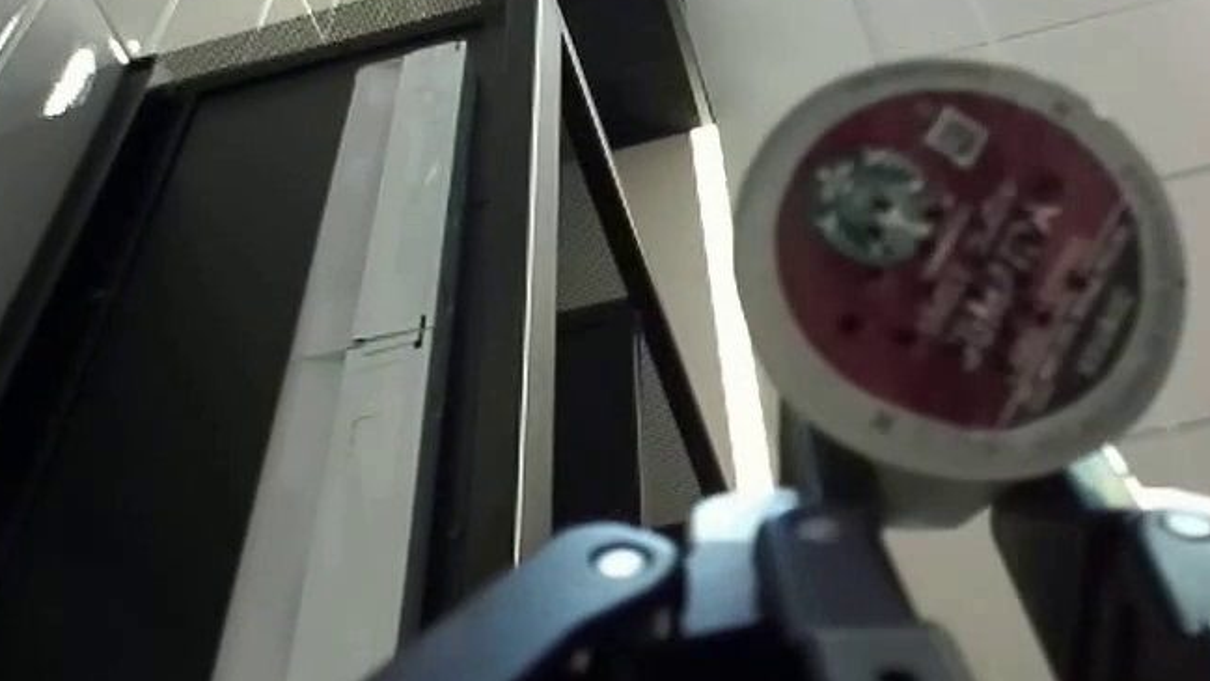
Q1. Ignore everything else; how wide is the white coffee pod at (959, 269)? [cm]
A1. 4.5 cm.

